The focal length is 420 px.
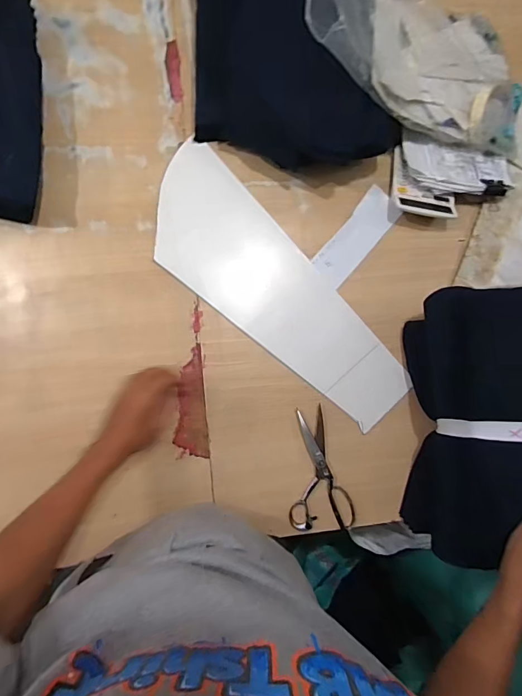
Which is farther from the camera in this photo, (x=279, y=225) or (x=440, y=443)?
(x=279, y=225)

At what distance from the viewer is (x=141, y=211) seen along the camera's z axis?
706 mm

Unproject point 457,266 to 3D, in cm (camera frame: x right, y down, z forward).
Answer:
(36.1, -15.0, 76.4)

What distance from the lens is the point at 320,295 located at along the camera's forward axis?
0.731 metres

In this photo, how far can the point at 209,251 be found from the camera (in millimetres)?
702

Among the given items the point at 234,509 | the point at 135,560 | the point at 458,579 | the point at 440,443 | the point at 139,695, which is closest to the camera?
the point at 139,695

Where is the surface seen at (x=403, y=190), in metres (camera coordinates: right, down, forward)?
(0.256, -0.283, 0.746)

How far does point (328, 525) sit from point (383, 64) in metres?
0.744

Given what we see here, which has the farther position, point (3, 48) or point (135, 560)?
point (3, 48)

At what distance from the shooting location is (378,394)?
2.414ft

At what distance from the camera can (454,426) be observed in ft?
2.129

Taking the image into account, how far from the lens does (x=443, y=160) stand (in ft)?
2.451

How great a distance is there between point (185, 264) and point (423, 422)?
496mm

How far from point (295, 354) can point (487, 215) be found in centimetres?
44.4

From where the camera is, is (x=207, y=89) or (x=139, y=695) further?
(x=207, y=89)

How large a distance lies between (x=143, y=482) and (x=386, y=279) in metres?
0.545

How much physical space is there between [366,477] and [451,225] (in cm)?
48.8

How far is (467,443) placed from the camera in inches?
23.39

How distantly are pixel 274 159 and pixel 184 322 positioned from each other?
0.339m

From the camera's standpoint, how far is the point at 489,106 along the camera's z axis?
0.732 meters

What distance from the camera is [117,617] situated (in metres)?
0.357

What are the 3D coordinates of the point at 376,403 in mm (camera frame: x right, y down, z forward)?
(205, 98, 736)

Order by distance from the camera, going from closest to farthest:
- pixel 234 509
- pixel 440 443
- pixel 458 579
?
1. pixel 440 443
2. pixel 234 509
3. pixel 458 579
